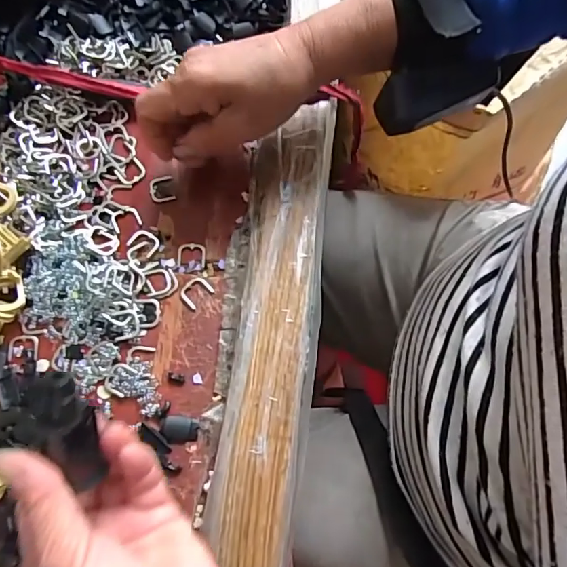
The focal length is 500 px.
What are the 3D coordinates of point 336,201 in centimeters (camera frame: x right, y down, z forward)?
(4.9, -7.6, 47.4)

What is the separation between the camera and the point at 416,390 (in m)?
0.321

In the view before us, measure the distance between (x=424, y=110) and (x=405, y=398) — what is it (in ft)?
0.605

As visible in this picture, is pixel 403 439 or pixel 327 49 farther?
pixel 403 439

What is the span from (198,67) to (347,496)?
1.032 feet

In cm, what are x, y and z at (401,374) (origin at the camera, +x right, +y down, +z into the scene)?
(8.3, 6.4, 35.8)

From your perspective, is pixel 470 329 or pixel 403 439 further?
pixel 403 439

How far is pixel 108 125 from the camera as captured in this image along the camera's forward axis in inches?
14.22

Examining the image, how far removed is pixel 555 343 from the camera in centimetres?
17.2

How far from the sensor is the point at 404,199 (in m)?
0.479

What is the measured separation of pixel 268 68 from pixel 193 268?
0.131m

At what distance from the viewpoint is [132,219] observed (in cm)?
33.9

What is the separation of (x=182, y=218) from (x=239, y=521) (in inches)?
7.63

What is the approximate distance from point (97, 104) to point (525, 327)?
32.1cm

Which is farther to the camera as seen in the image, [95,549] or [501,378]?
[501,378]

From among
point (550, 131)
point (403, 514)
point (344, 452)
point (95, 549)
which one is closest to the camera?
point (95, 549)

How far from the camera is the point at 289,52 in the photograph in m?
0.282

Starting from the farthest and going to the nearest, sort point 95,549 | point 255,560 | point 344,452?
point 344,452, point 255,560, point 95,549

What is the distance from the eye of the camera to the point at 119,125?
361 mm

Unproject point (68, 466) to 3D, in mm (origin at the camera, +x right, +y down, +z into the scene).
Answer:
(-91, 77, 206)

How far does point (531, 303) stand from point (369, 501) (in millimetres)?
242

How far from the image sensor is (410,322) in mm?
367

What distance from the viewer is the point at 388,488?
0.385 metres
